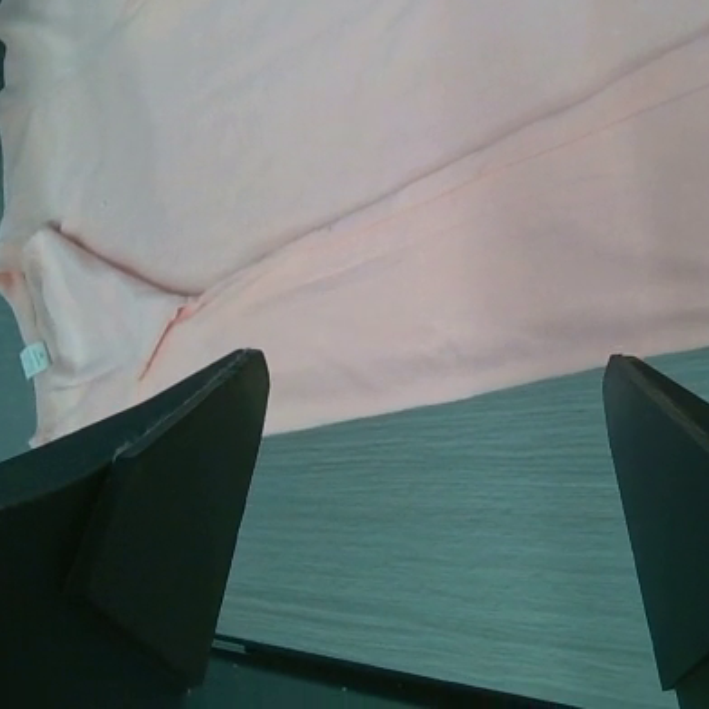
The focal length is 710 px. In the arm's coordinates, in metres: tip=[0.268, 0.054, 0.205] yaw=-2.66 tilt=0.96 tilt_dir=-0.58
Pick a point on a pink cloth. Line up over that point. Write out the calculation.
Pink cloth: pixel (460, 120)
Spot straight below the gripper: (689, 290)
Offset right in the image ≈ -0.117 m
Offset up in the image ≈ 0.080 m
Image right, in the arm's axes = (cos(yaw), sin(yaw)) = (cos(-2.66), sin(-2.66)) = (-0.886, -0.463)
Image up, in the arm's axes = (-sin(yaw), cos(yaw)) = (0.463, -0.886)
Move = offset right × image right + offset up × image up = -0.117 × (-0.886, -0.463) + 0.080 × (0.463, -0.886) = (0.141, -0.017) m
New position = tip + move = (0.268, 0.054) + (0.141, -0.017) = (0.409, 0.037) m
Length of the move = √(0.141² + (-0.017)²) = 0.142 m
Already lined up (within 0.02 m)? 0.142 ≥ 0.02, so no
